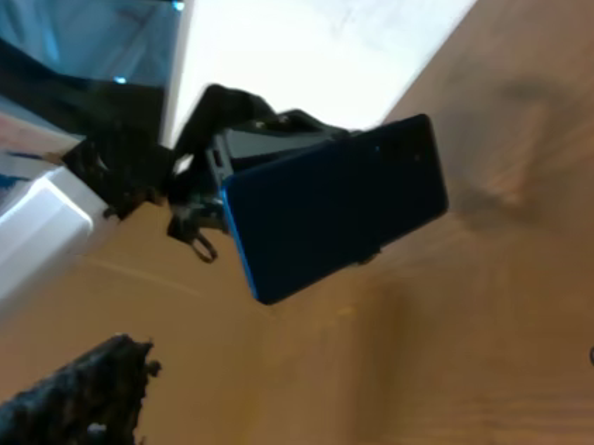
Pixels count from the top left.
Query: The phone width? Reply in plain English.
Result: Side to side, the width of the phone is about 7.6 cm.
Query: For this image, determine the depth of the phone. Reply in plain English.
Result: The phone sits 26.8 cm from the camera.
